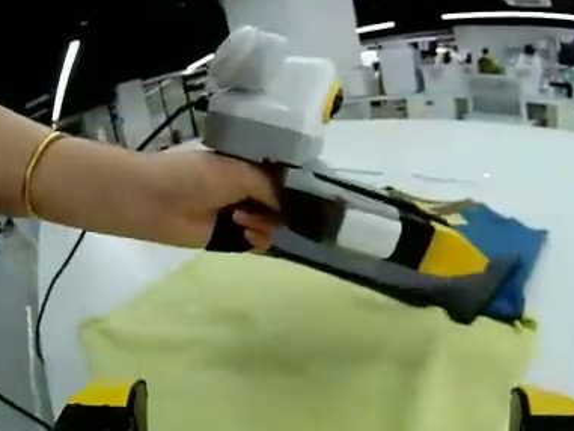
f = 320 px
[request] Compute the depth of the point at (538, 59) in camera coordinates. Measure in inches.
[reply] ~151.9 inches.
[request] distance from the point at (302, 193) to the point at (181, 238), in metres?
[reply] ~0.078 metres.
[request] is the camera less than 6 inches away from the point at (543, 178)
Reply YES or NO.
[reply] NO.
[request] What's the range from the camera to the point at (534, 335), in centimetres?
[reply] ~15.7 centimetres.
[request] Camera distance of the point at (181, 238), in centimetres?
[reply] ~18.3 centimetres.
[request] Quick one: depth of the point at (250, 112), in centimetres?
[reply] ~15.8 centimetres.
